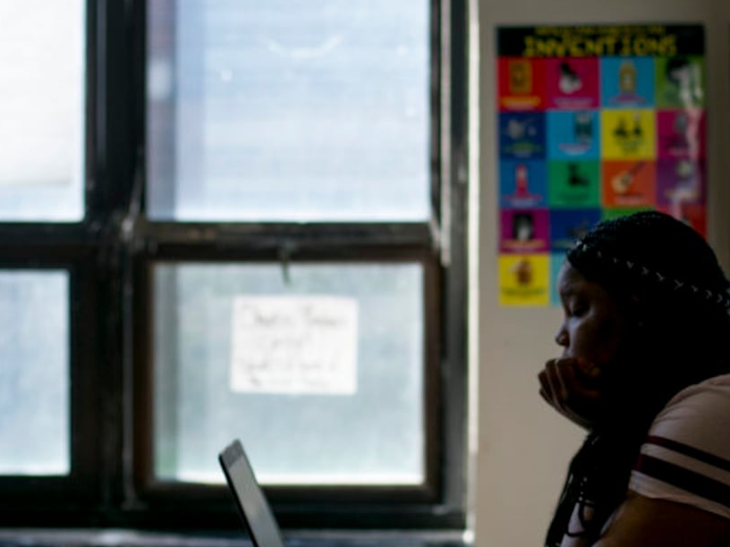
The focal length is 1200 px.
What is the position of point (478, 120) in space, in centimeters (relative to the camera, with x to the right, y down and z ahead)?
(23, -31, 245)

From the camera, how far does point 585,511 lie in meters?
1.53

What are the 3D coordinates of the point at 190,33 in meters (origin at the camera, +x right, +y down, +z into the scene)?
(-0.37, -0.51, 2.56)

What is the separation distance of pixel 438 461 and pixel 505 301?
1.21 feet

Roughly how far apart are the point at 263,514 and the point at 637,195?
110cm

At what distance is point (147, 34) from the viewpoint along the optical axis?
2.56 m

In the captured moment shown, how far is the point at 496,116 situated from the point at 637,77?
11.5 inches

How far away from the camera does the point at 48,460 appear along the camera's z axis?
2.56m

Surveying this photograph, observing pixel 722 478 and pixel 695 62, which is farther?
pixel 695 62

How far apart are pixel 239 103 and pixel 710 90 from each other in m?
0.97

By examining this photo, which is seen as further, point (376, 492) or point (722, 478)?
point (376, 492)

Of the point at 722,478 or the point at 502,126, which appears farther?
the point at 502,126

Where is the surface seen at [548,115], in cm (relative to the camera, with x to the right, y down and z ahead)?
(37, -32, 244)

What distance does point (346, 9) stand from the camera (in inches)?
101

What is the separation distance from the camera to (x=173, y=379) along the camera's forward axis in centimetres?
255

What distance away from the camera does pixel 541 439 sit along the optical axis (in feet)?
7.96

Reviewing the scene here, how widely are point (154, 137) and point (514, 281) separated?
0.82 metres

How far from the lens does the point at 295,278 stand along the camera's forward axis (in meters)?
2.54

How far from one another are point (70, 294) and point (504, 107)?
99 cm

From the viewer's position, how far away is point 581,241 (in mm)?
1557

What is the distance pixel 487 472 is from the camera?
2428mm
